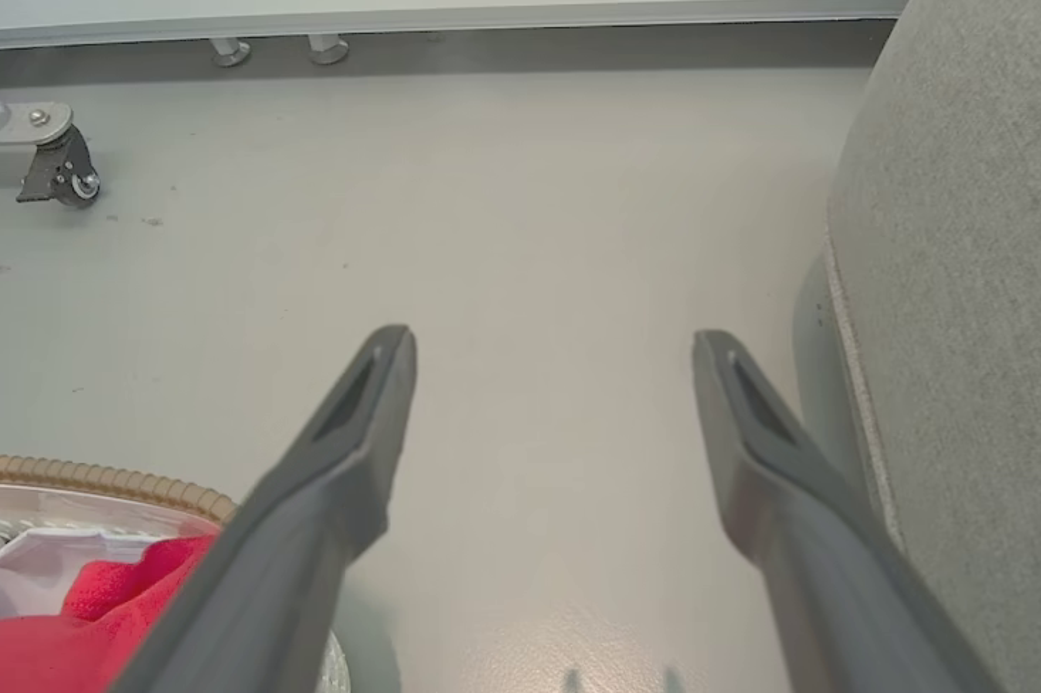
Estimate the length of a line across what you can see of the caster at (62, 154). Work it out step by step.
Real size ≈ 5.8 cm
Edge pixels: (58, 200), (65, 129)
Apparent size = sqrt((65 - 58)^2 + (200 - 129)^2) = 71 px
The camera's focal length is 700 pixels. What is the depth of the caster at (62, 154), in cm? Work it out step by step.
Depth = focal length * real size / apparent size = 700 * 5.8 / 71 = 57.2 cm
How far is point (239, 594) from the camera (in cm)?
6.5
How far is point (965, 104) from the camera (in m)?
0.228
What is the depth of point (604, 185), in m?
0.555
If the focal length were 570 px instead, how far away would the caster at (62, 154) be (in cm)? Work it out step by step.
Depth = focal length * real size / apparent size = 570 * 5.8 / 71 = 46.6 cm
